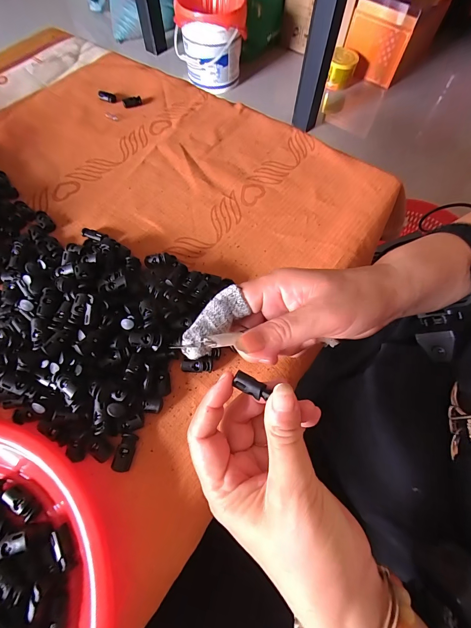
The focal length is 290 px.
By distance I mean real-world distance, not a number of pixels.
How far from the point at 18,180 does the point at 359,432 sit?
0.486 m

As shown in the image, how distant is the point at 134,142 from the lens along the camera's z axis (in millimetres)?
393

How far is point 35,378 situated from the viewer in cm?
23.8

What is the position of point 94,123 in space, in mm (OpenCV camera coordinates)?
(-197, -267, 406)

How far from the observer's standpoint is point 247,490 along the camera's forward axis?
158mm

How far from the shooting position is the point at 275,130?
40.7cm

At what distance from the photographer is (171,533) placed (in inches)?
8.54

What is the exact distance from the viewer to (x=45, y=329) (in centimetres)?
24.4

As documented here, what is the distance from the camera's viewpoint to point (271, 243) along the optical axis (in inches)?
12.76

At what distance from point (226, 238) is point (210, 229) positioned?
0.022 metres

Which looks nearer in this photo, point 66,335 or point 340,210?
point 66,335

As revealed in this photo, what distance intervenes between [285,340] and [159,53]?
170.5 centimetres

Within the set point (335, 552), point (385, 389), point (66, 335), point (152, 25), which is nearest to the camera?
point (335, 552)

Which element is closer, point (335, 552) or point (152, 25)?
point (335, 552)

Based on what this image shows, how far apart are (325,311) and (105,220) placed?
0.281 metres

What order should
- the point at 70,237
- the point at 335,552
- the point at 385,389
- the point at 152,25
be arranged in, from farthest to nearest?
1. the point at 152,25
2. the point at 70,237
3. the point at 385,389
4. the point at 335,552

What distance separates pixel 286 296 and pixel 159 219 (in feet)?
0.700

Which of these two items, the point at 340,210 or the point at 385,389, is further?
the point at 340,210

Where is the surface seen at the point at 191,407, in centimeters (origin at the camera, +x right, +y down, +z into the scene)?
(-3.8, 8.0, 24.8)

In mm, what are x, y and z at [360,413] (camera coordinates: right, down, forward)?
(126, 100, 294)

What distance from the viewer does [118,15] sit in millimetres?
1327

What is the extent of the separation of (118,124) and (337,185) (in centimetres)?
31.2

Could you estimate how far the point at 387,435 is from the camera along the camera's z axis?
0.266 m
